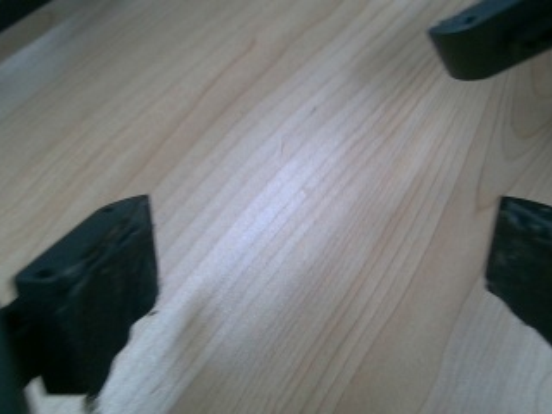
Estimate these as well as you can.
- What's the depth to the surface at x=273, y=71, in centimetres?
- 18.2 centimetres
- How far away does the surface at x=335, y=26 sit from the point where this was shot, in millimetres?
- 199 millimetres
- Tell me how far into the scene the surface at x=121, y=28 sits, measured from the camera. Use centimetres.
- 19.0 centimetres
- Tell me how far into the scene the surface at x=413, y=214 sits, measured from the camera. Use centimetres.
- 15.1 centimetres
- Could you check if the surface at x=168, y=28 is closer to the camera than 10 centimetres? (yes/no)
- no
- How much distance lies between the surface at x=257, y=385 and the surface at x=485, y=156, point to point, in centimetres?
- 13.7 centimetres
